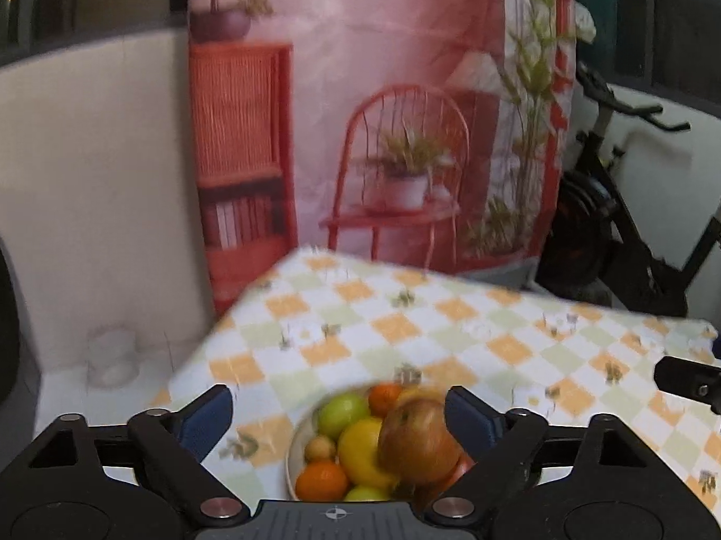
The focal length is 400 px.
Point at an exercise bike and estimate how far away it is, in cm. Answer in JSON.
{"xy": [635, 248], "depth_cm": 106.5}
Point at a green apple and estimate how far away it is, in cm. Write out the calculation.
Position in the image: (342, 412)
Opposite edges: (318, 432), (363, 396)
Apparent size = sqrt((363 - 318)^2 + (432 - 396)^2) = 58 px
True size: about 5.3 cm
Distance from the camera = focal length * true size / apparent size = 400 * 5.3 / 58 = 36.6 cm
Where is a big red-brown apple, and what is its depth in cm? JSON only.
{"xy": [419, 443], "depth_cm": 24.6}
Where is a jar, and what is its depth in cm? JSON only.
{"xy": [113, 359], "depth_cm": 107.2}
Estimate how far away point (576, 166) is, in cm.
129.4
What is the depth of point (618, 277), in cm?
123.0
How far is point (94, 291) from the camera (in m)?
1.055
